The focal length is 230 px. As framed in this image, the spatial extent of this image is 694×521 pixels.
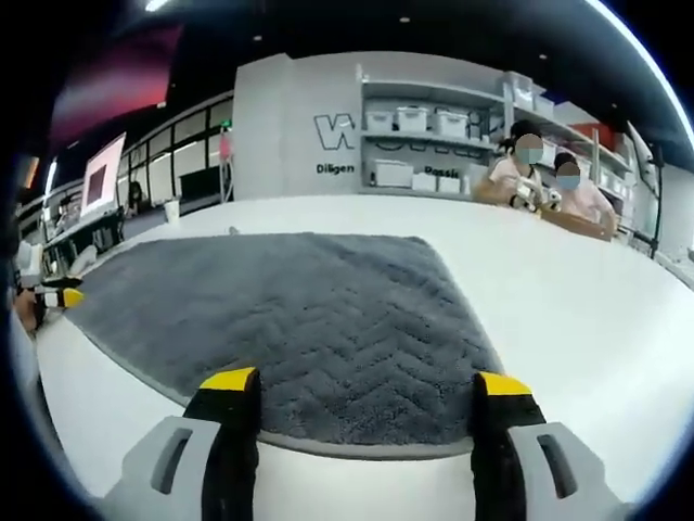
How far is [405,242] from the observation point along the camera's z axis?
338 millimetres

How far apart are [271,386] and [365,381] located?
0.170ft

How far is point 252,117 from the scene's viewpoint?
2231mm

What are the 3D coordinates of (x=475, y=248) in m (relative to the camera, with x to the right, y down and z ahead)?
(0.190, -0.036, 0.338)

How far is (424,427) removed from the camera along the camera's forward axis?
86 millimetres

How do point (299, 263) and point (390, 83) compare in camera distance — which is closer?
point (299, 263)

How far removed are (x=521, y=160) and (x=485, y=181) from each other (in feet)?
0.924

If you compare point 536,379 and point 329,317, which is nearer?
point 536,379

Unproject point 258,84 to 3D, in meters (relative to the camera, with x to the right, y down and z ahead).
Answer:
(-1.300, -2.423, 2.040)

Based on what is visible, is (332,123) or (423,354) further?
(332,123)

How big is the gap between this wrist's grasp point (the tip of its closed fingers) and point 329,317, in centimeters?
5.7

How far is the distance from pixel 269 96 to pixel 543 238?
3.160 m

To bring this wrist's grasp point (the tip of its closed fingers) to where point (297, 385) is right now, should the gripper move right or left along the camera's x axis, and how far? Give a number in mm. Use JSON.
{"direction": "left", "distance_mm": 44}

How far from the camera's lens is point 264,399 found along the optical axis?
0.322 ft

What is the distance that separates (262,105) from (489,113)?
9.387 ft

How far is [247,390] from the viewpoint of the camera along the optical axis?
0.270 ft

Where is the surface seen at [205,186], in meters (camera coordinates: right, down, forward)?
(-2.359, -1.296, 2.799)

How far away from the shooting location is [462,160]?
7.702ft

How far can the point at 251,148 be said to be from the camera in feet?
7.863

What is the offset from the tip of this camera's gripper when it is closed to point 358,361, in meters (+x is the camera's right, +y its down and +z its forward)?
(-0.011, -0.001, 0.001)

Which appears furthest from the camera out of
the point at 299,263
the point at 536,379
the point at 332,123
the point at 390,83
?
the point at 332,123

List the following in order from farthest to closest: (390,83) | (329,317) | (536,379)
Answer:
(390,83)
(329,317)
(536,379)

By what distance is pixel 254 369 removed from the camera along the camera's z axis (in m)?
0.103

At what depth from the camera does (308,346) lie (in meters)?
0.140

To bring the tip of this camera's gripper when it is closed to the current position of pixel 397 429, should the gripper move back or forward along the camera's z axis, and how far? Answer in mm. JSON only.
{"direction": "back", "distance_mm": 41}

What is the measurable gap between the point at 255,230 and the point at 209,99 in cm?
398.4

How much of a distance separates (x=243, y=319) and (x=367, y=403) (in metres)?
0.117
